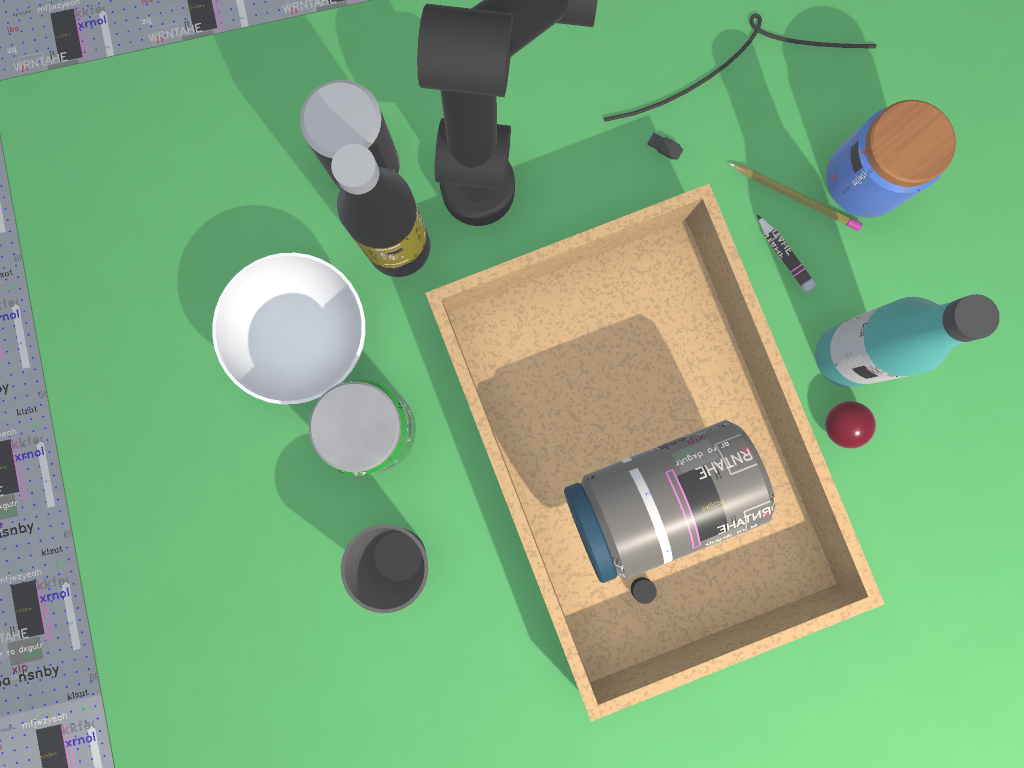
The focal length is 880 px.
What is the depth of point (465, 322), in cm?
82.0
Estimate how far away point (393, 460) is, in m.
0.742
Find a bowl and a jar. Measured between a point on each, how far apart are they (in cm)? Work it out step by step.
Bowl: pixel (288, 328), depth ≈ 81.9 cm
Jar: pixel (891, 158), depth ≈ 72.8 cm
Offset across the image ≈ 53.7 cm
Depth offset = 81.9 − 72.8 = 9.1 cm
Total distance = √(offset across the image² + depth offset²) = √(53.7² + 9.1²) = 54.5 cm
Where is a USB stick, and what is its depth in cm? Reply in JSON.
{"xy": [665, 146], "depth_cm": 82.6}
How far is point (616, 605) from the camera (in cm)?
79.9
